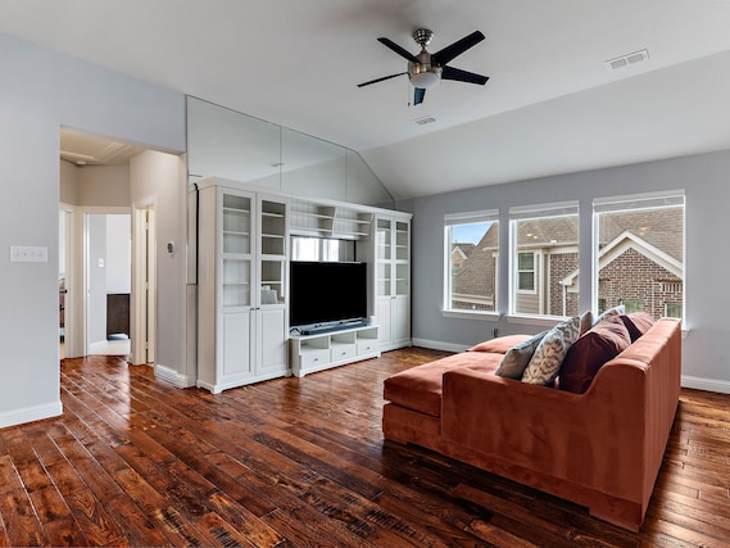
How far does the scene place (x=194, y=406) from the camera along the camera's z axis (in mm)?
3650

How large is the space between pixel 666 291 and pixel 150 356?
6091mm

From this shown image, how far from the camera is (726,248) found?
12.8ft

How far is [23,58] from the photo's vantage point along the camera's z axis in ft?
10.6

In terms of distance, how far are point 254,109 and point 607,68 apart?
11.0 feet

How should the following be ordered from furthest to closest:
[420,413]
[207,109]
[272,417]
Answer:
[207,109], [272,417], [420,413]

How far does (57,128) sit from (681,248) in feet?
19.3

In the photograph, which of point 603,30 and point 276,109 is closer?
point 603,30

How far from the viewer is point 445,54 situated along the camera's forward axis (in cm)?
266

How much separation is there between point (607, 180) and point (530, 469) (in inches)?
148

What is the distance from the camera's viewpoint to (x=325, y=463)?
8.33 ft

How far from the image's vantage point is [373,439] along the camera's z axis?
2.88 meters

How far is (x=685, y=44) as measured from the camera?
114 inches

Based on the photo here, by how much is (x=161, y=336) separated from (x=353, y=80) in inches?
134

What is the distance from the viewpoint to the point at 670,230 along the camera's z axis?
4264 millimetres

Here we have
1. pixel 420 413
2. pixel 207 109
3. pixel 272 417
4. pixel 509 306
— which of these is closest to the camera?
pixel 420 413

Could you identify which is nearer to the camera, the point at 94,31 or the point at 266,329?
the point at 94,31

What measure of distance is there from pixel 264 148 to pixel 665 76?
3.91 m

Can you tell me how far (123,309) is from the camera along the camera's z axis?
7641 millimetres

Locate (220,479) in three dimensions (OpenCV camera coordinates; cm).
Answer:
(-81, 116, 237)

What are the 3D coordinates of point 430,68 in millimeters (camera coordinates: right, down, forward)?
(447, -1393, 2789)

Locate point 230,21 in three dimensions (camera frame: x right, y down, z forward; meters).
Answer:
(-0.90, -1.70, 2.82)

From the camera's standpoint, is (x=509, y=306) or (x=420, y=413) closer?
(x=420, y=413)
